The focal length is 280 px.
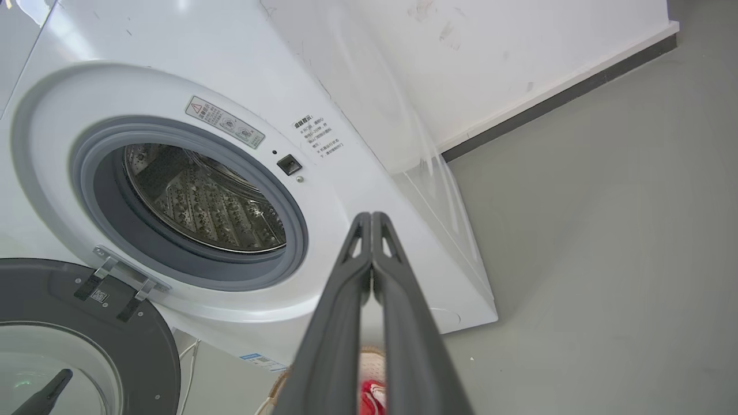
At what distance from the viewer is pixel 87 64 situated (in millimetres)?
264

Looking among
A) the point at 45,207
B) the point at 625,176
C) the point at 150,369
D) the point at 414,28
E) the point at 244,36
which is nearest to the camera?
the point at 244,36

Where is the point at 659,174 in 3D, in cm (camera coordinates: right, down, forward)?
(58.2, -5.5, 54.1)

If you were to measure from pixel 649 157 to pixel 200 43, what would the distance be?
0.812 m

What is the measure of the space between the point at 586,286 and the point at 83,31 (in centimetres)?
76.1

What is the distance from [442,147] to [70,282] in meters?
0.956

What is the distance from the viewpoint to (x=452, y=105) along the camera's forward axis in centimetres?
87.4

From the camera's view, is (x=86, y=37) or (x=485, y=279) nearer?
(x=86, y=37)

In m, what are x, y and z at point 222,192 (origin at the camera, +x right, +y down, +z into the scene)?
(-0.383, -0.028, 0.758)

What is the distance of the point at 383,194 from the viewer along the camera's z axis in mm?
342

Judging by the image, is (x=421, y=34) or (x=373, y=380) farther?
(x=421, y=34)

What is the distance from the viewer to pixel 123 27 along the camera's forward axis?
0.241 m

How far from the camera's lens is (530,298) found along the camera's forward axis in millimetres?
541

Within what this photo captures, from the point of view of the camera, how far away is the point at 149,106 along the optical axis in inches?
12.10

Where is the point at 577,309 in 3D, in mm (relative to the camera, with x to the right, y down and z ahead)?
(367, 185, 482)

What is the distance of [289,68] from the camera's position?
25.6 centimetres

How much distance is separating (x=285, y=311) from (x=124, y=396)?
0.294 m

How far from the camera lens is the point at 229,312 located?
0.580m

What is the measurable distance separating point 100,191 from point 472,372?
68.5 centimetres

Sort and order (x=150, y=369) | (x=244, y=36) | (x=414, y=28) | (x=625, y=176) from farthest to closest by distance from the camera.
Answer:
(x=414, y=28), (x=625, y=176), (x=150, y=369), (x=244, y=36)

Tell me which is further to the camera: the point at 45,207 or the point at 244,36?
the point at 45,207

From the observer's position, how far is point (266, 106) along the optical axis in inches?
11.00

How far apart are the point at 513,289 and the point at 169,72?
649 millimetres
